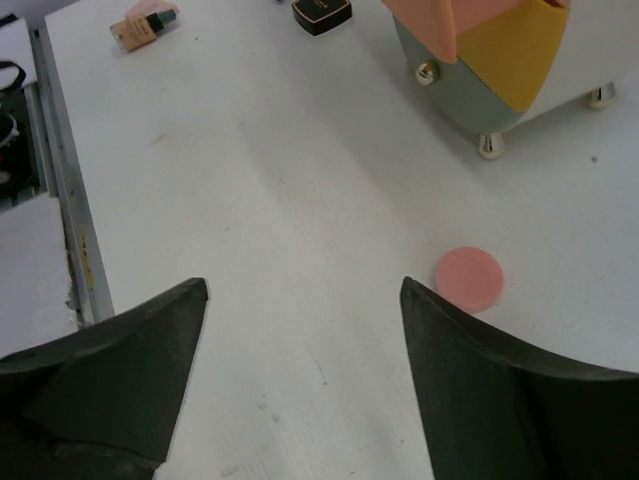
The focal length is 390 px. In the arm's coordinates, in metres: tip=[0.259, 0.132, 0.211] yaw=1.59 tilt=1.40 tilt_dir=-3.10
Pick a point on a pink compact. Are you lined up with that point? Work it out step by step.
Pink compact: pixel (469, 278)
Spot straight below the gripper: (342, 383)
Error right in the image: about 0.111 m
Error up in the image: about 0.078 m
Image right, in the arm's axes = (cos(yaw), sin(yaw)) = (cos(1.59), sin(1.59)) = (-0.019, 1.000)
Image up, in the arm's axes = (-sin(yaw), cos(yaw)) = (-1.000, -0.019)
Move = error right * image right + error up * image up = 0.111 * (-0.019, 1.000) + 0.078 * (-1.000, -0.019) = (-0.080, 0.110) m
New position = tip + move = (0.259, 0.132) + (-0.080, 0.110) = (0.179, 0.242) m
Distance to move = sqrt((-0.080)^2 + 0.110^2) = 0.136 m
Lined up (within 0.02 m)? 0.136 >= 0.02, so no
